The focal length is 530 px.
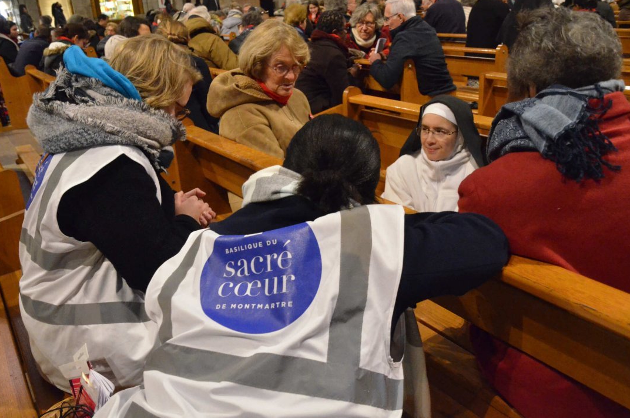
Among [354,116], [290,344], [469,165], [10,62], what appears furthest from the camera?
[10,62]

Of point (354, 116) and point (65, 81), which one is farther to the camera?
point (354, 116)

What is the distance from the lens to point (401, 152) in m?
2.78

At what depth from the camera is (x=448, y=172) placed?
2.50m

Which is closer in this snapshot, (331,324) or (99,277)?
(331,324)

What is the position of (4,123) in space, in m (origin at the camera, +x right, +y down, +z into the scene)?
(-4.58, -1.26, 7.89)

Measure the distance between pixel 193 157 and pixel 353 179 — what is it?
2.00 m

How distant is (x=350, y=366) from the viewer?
1.10 metres

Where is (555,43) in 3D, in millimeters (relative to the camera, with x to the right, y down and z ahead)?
(654, -449, 1447)

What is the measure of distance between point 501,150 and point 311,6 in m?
7.85

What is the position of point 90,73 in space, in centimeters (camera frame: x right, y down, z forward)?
(-68, -41, 162)

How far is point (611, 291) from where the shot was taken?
115 cm

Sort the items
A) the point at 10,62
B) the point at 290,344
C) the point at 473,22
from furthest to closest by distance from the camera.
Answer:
the point at 10,62, the point at 473,22, the point at 290,344

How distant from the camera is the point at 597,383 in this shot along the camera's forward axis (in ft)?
4.14

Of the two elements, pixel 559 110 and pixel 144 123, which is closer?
pixel 559 110

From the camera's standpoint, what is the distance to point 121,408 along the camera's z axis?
1.19 metres

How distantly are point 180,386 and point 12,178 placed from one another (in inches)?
91.7

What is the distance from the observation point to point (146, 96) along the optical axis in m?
1.79

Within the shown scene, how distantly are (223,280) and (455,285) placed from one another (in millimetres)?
521

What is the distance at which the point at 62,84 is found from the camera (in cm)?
160

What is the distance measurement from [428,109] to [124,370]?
5.55ft

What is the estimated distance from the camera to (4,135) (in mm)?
7355

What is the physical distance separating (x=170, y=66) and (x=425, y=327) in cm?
130
